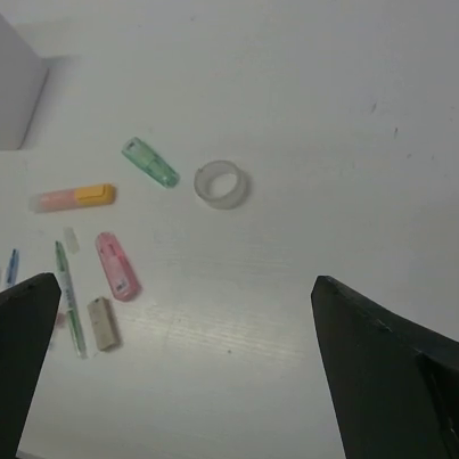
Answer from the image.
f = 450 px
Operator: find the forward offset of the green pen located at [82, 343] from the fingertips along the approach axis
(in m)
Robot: about 0.133 meters
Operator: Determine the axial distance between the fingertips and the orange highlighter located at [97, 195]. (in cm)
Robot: about 28.3 centimeters
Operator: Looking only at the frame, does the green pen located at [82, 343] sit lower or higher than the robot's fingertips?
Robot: lower
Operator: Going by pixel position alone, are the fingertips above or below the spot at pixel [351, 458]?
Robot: above
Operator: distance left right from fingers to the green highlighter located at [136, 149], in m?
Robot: left 0.072 meters
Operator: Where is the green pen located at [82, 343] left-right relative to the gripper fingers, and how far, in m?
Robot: left 0.121 meters
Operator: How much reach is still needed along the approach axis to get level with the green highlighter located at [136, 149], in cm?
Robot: about 33.0 centimeters
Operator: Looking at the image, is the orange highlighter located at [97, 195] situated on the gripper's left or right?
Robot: left
